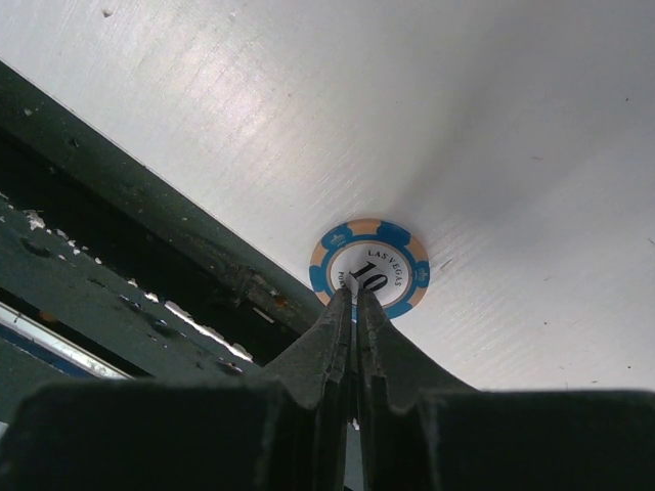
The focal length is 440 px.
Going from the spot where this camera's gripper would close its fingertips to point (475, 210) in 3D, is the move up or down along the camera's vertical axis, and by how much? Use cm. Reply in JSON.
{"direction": "up", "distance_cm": 2.8}

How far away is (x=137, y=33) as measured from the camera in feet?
0.39

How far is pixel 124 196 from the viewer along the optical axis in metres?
0.17

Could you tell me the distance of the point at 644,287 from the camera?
138 mm

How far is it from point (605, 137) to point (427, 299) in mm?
73

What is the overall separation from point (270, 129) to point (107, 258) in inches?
3.14

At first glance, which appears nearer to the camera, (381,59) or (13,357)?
(381,59)

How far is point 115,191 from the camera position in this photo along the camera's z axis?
0.540 feet

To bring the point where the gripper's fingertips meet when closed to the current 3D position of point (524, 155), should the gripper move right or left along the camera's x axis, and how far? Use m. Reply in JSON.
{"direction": "right", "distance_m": 0.046}

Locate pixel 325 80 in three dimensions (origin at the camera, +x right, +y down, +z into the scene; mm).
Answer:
(0, -44, 118)

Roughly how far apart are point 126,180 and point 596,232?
159mm

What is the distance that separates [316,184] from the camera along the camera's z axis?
135 millimetres

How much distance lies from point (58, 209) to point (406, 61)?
0.12 metres

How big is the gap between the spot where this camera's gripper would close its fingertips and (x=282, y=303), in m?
0.04

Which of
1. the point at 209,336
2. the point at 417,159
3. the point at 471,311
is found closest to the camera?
the point at 417,159

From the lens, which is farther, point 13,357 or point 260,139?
point 13,357

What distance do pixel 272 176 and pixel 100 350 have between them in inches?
4.38

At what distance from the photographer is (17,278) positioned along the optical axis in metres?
0.17

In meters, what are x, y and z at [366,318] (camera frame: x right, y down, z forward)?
(0.010, 0.018, 0.110)

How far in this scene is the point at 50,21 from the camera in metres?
0.12

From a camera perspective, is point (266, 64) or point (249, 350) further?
point (249, 350)

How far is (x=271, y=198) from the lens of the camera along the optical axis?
5.47 inches

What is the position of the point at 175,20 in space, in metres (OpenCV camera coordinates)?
(-0.039, -0.058, 0.116)

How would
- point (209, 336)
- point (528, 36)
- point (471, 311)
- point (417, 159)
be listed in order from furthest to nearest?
1. point (209, 336)
2. point (471, 311)
3. point (417, 159)
4. point (528, 36)

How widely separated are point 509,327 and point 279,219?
0.294 ft

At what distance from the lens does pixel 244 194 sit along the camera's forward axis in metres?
0.14

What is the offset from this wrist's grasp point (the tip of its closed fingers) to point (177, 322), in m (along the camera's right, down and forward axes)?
(-0.066, 0.012, 0.022)
